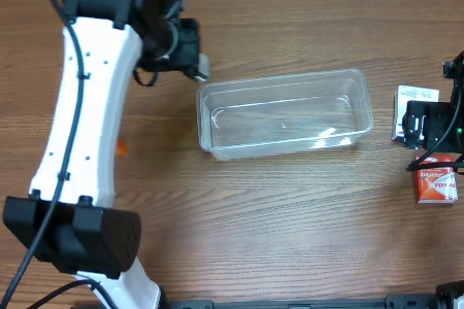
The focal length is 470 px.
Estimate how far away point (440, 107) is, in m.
0.623
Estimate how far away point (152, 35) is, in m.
0.559
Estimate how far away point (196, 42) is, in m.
0.637
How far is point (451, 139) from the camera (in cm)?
60.8
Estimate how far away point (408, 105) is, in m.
0.640
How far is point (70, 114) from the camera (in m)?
0.435
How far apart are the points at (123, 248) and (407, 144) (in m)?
0.391
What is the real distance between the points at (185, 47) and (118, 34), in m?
0.189
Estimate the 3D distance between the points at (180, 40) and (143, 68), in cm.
6.5
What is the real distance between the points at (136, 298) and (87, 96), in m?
0.305
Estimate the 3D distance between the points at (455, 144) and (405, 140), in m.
0.068
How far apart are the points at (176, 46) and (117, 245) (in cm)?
28.4
